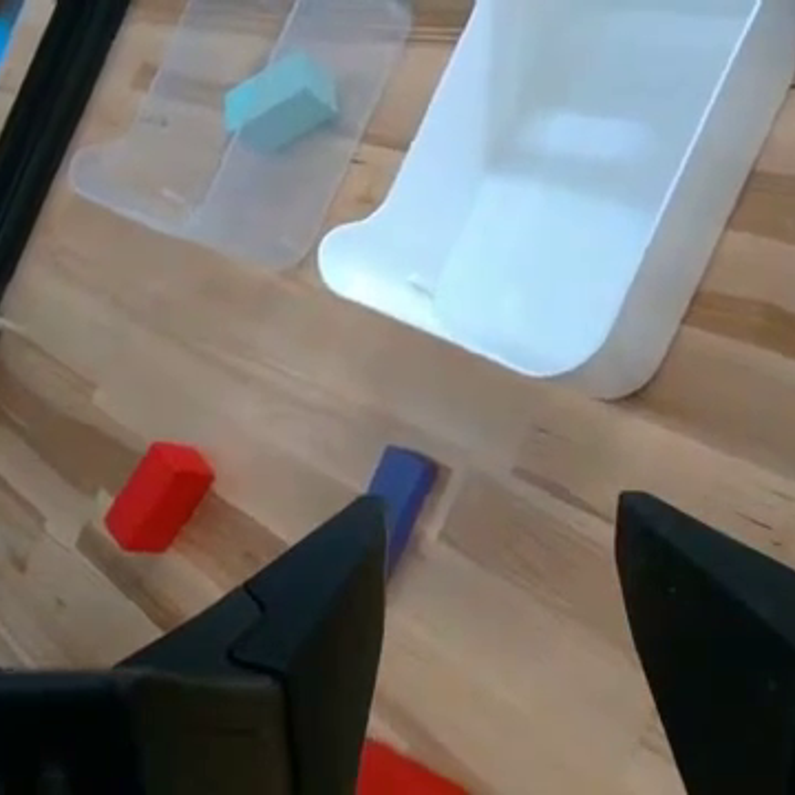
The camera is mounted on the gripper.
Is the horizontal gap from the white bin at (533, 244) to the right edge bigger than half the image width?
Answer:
No.
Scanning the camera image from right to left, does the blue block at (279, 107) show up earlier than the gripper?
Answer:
No.
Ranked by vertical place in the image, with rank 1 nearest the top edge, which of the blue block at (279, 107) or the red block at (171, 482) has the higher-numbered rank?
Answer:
The red block.
